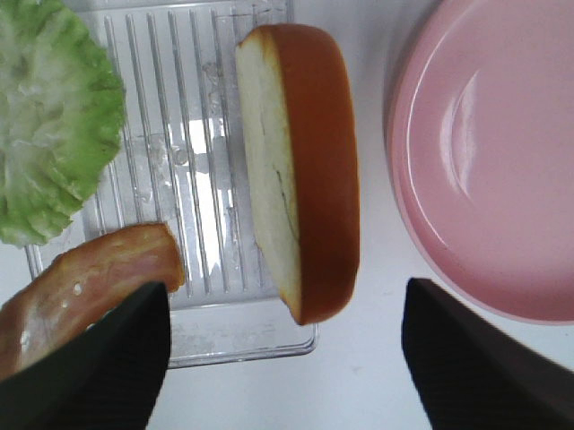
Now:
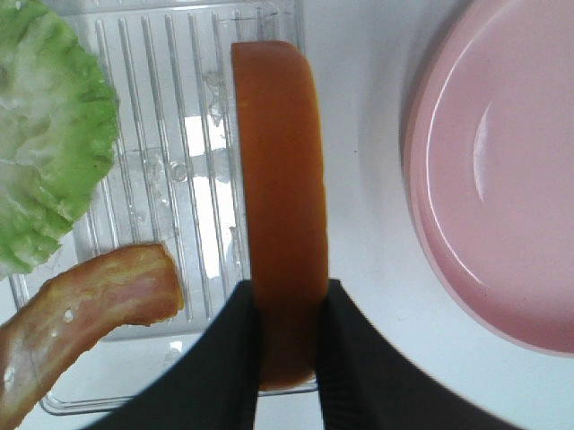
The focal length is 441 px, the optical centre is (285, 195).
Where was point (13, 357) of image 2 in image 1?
[29, 322]
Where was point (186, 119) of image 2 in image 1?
[188, 107]
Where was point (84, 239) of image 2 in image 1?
[92, 219]
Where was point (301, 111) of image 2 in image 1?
moved
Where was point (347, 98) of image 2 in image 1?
hidden
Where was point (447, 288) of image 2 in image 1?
[428, 260]
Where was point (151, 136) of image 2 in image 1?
[154, 123]
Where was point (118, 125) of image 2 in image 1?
[125, 113]
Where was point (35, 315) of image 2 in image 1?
[48, 286]
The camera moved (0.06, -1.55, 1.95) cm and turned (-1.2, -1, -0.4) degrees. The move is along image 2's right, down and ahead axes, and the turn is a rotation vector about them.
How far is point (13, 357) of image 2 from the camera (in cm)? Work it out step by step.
Match in image 1: (29, 322)
Lens distortion: small
Corrected for the turn = (29, 322) rotated by (1.2, 1, 0.4) degrees = (40, 309)
Disparity in y = 309 − 357 = -48 px
Pixels from centre = 309 − 195 = 114 px
Depth = (focal length × move down − pixels from centre × move ahead) / disparity = (441 × (-1.55) − 114 × 1.95) / (-48) = (-683.55 − 222.3) / (-48) = -905.85 / (-48) = 18.9 cm
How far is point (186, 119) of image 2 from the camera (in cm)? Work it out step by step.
Match in image 1: (188, 107)
Lens distortion: small
Corrected for the turn = (188, 107) rotated by (1.2, 1, 0.4) degrees = (196, 97)
Disparity in y = 97 − 119 = -22 px
Pixels from centre = 97 − 195 = -98 px
Depth = (focal length × move down − pixels from centre × move ahead) / disparity = (441 × (-1.55) − (-98) × 1.95) / (-22) = (-683.55 − (-191.1)) / (-22) = -492.45 / (-22) = 22.4 cm
